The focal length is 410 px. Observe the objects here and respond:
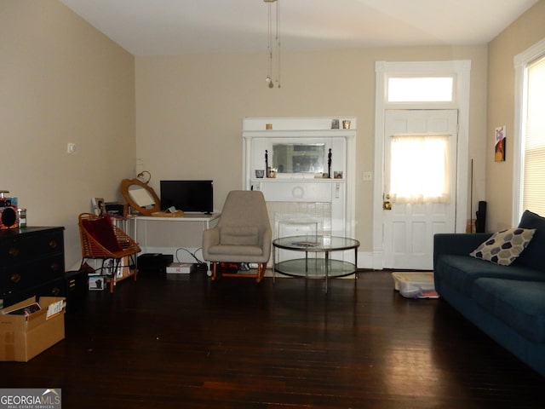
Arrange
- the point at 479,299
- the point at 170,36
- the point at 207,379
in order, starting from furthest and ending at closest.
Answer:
the point at 170,36 → the point at 479,299 → the point at 207,379

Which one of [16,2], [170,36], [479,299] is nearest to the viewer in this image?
[479,299]

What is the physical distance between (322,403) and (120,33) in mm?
4519

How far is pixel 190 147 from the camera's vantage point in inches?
217

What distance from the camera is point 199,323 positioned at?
324 centimetres

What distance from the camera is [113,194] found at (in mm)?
5094

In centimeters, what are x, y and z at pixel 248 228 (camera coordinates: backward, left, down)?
(-493, 29, 29)

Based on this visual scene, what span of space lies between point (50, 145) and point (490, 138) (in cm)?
482

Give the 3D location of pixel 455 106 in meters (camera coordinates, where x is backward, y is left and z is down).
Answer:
(-5.09, -2.26, -1.22)

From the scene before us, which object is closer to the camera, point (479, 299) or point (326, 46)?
point (479, 299)

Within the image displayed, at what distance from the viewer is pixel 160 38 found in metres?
4.93

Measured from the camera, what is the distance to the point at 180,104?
18.1 ft

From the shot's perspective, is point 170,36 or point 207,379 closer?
point 207,379

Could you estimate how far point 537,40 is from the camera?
3.83 metres

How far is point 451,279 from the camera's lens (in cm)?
337

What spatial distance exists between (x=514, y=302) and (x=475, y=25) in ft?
10.9

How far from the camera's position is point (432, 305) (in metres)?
3.75

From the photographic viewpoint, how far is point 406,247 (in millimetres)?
5250

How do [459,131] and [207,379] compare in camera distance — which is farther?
[459,131]

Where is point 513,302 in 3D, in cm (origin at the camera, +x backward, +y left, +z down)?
(-241, -142, 57)

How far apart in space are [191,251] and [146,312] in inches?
80.8

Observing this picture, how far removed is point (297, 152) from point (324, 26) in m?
1.54

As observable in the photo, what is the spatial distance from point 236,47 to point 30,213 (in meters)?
3.13
